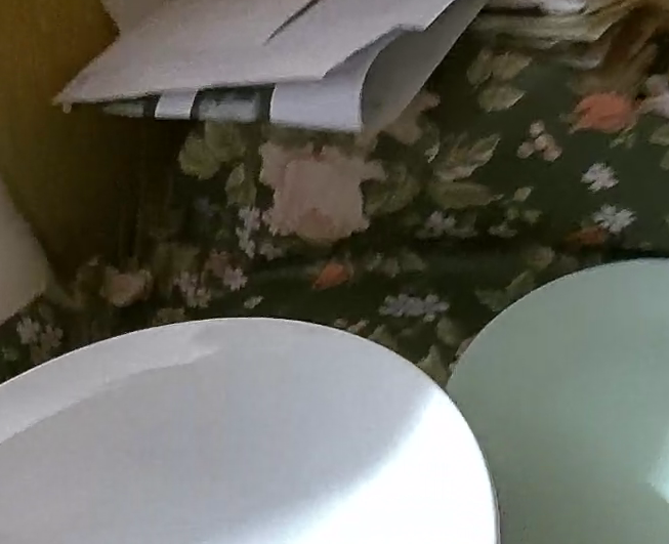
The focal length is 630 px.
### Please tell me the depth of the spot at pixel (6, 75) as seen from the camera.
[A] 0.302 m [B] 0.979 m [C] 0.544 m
A

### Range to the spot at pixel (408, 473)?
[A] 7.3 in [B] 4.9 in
B

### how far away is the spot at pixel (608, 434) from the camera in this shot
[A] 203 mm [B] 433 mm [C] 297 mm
A

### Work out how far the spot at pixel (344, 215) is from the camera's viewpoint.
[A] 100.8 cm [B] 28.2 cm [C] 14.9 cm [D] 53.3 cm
B

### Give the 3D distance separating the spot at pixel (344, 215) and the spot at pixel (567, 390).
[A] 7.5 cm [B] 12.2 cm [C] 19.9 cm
B

